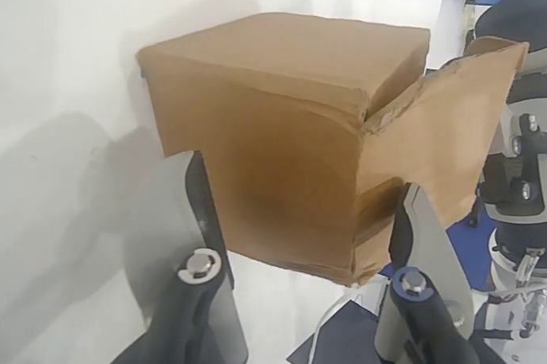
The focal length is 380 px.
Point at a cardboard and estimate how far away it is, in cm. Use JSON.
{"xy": [309, 119], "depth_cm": 11.0}
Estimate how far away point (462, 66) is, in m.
0.13
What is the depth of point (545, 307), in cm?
23.8
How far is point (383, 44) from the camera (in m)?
0.14
